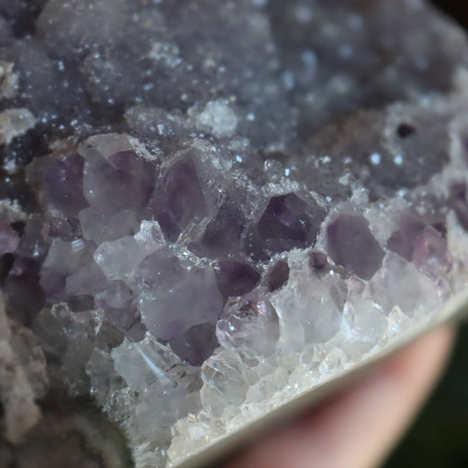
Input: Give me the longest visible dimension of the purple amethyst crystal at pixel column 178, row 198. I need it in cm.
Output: 1.1 cm
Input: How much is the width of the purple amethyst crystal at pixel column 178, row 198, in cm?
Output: 0.7 cm
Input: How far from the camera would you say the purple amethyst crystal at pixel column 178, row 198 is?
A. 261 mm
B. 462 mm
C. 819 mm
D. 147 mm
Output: D. 147 mm
